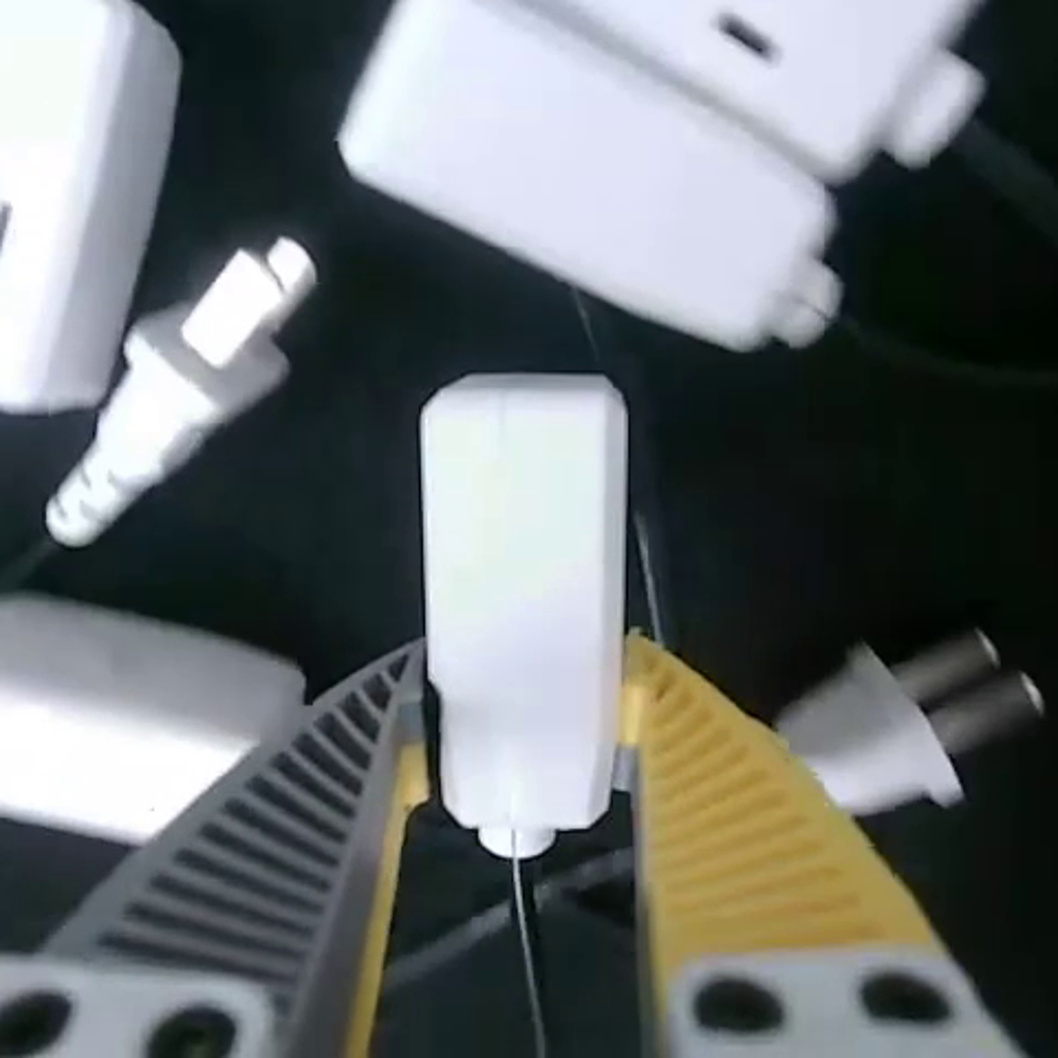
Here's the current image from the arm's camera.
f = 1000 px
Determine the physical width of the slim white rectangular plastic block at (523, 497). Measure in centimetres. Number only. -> 2.3
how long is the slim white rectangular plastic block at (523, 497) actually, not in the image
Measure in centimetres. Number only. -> 5.9
